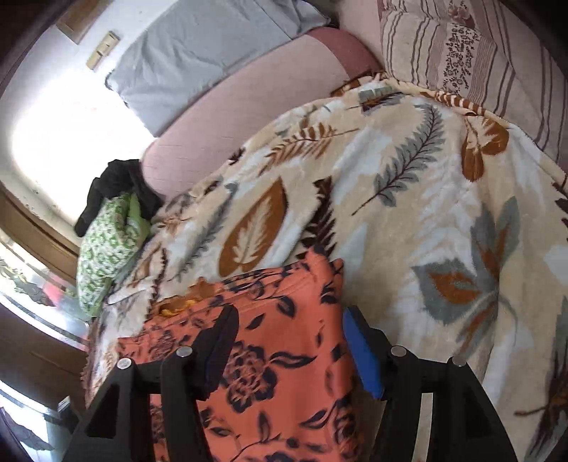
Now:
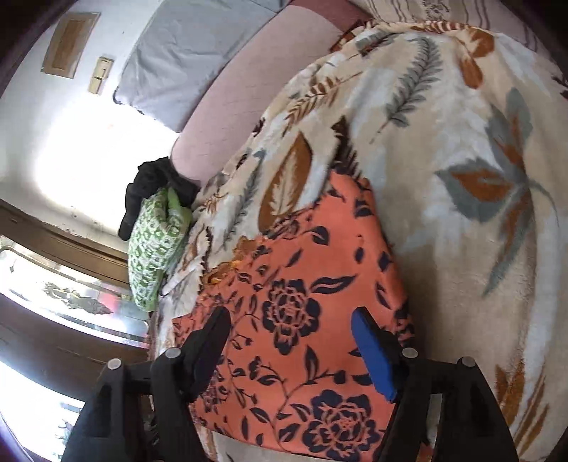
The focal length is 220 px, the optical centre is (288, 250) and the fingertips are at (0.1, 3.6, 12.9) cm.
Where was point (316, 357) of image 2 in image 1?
[270, 422]
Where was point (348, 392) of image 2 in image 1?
[300, 455]
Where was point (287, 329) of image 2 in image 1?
[241, 390]
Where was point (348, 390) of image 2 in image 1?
[300, 454]
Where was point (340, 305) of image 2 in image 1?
[296, 381]
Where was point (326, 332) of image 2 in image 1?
[280, 402]
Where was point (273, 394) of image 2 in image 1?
[226, 445]
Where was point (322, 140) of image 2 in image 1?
[301, 196]
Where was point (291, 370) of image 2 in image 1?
[245, 428]
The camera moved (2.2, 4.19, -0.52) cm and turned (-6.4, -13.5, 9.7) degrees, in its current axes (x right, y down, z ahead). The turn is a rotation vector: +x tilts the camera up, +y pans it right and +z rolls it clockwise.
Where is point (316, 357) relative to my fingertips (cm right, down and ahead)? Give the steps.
In image 1: (270, 422)
Lens distortion: noticeable, but triangulation still works here
Without the rotation = (270, 422) rotated by (6.4, 13.5, -9.7) degrees = (347, 385)
Shift in x = 347 - 316 = 31 px
Pixels from centre = 347 - 288 = 59 px
Depth = (focal length · move right - pixels from centre · move ahead) / shift = (220 · 2.2 - 59 · (-0.52)) / 31 = (484 - (-30.68)) / 31 = 514.68 / 31 = 16.6 cm
Right of the camera ≈ 2.4 cm
Down from the camera ≈ 8.9 cm
Offset = (right, down, depth) - fingertips = (2.4, 8.9, 16.6) - (0.1, 3.6, 12.9) = (2.3, 5.3, 3.7) cm
If I closed now, would that point be between the fingertips? no
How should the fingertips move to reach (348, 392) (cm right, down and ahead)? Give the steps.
In image 1: (300, 455)
Lens distortion: too large to triangulate
Estimated depth ≈ 13.2 cm
Right of the camera ≈ 4.5 cm
Down from the camera ≈ 10.4 cm
Offset = (right, down, depth) - fingertips = (4.5, 10.4, 13.2) - (0.1, 3.6, 12.9) = (4.4, 6.8, 0.3) cm
If I closed now, would that point be between the fingertips? no
